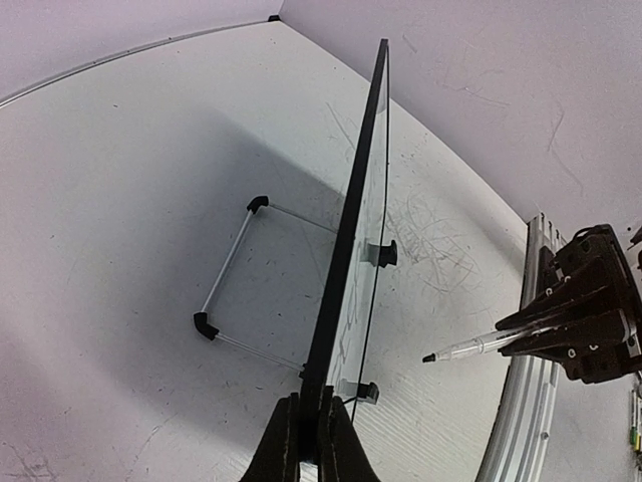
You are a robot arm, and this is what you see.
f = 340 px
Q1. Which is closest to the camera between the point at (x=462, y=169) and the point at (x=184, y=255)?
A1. The point at (x=184, y=255)

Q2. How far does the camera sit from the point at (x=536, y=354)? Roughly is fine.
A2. 174 mm

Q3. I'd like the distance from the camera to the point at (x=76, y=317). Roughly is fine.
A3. 228 mm

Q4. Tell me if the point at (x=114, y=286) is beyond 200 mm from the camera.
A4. Yes

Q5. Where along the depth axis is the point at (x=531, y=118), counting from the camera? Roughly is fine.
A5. 544 mm

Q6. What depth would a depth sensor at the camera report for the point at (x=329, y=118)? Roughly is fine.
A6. 514 mm

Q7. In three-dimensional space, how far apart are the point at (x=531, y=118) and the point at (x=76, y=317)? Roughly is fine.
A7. 751 mm

